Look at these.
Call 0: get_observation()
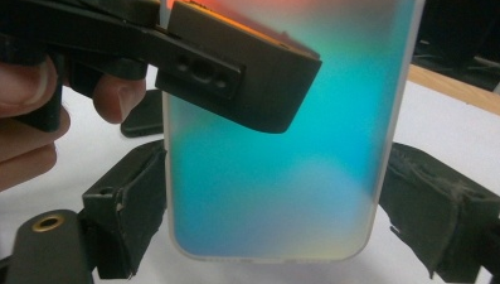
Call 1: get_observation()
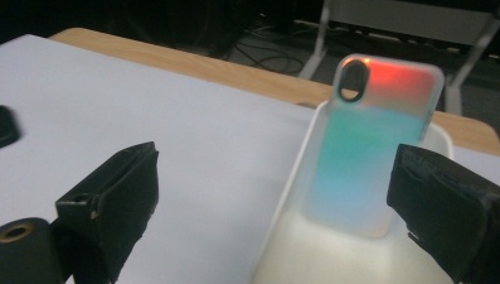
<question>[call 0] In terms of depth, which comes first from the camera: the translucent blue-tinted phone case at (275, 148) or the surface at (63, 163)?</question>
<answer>The translucent blue-tinted phone case at (275, 148)</answer>
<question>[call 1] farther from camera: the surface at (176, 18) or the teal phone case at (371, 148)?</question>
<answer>The surface at (176, 18)</answer>
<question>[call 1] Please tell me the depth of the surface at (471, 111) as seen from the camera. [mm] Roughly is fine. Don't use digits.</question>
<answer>One thousand three hundred ninety-three millimetres</answer>
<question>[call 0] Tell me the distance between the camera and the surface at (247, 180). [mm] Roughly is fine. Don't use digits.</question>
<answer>Seventy-eight millimetres</answer>
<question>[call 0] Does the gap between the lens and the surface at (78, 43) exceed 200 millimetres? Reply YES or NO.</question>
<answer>NO</answer>
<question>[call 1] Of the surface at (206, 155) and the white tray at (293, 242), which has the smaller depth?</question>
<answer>The white tray at (293, 242)</answer>
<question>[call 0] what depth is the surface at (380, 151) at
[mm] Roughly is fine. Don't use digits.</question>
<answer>Seventy-seven millimetres</answer>
